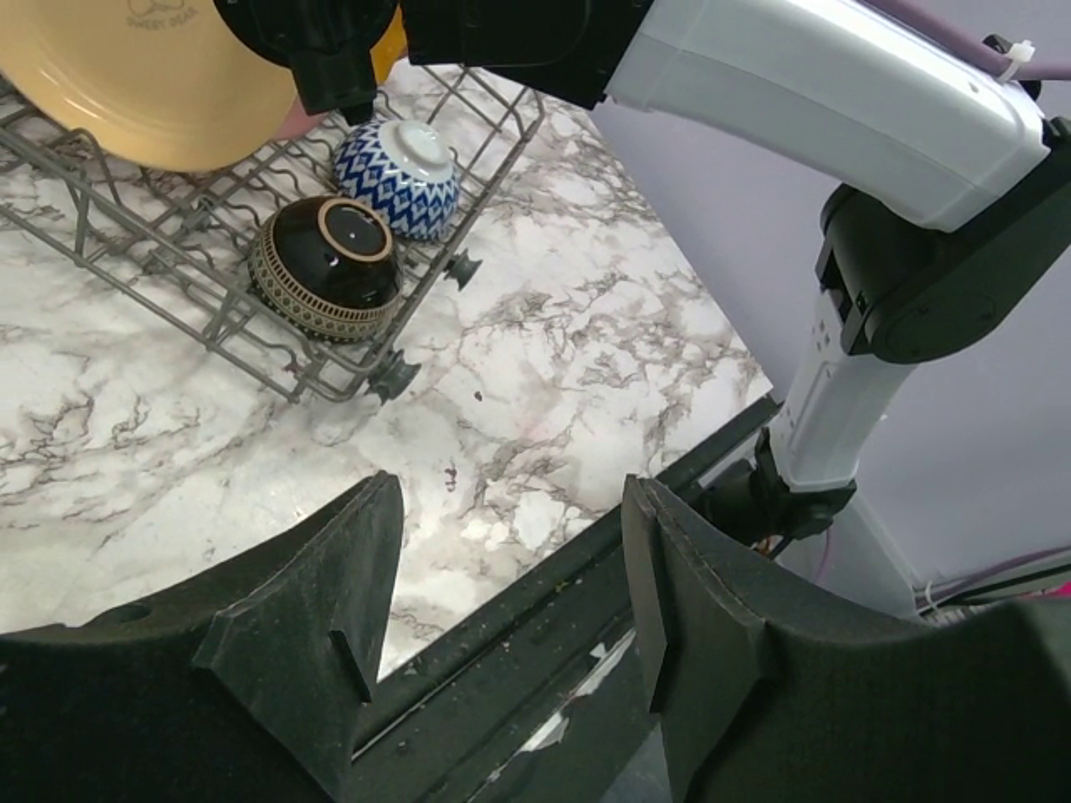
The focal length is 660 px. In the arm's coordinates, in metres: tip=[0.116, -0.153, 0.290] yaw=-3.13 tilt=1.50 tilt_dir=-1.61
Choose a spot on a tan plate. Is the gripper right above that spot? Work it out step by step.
Tan plate: at (154, 76)
Going straight down, the gripper lands at: (221, 701)
Error right in the picture: about -0.142 m
Error up in the picture: about 0.310 m
Picture right, in the arm's axes = (cos(yaw), sin(yaw)) = (cos(-3.13), sin(-3.13)) = (-1.000, -0.012)
Picture up, in the arm's axes = (-sin(yaw), cos(yaw)) = (0.012, -1.000)
Move = error right * picture right + error up * picture up = -0.142 * (-1.000, -0.012) + 0.310 * (0.012, -1.000) = (0.146, -0.308) m
Target = tip + move = (0.116, -0.153) + (0.146, -0.308) = (0.262, -0.461) m
Length of the move = sqrt(0.146^2 + (-0.308)^2) = 0.341 m
Lined up (within 0.02 m)? 0.341 >= 0.02, so no
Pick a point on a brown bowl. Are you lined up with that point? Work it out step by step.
Brown bowl: at (325, 271)
Going straight down, the gripper lands at: (221, 701)
Error right in the picture: about -0.014 m, after correcting for the viewing angle (in raw pixels, the point is right of the landing spot)
Error up in the picture: about 0.257 m
Picture right, in the arm's axes = (cos(yaw), sin(yaw)) = (cos(-3.13), sin(-3.13)) = (-1.000, -0.012)
Picture up, in the arm's axes = (-sin(yaw), cos(yaw)) = (0.012, -1.000)
Move = error right * picture right + error up * picture up = -0.014 * (-1.000, -0.012) + 0.257 * (0.012, -1.000) = (0.017, -0.257) m
Target = tip + move = (0.116, -0.153) + (0.017, -0.257) = (0.133, -0.410) m
Length of the move = sqrt(0.017^2 + (-0.257)^2) = 0.258 m
Lined up (within 0.02 m)? 0.258 >= 0.02, so no
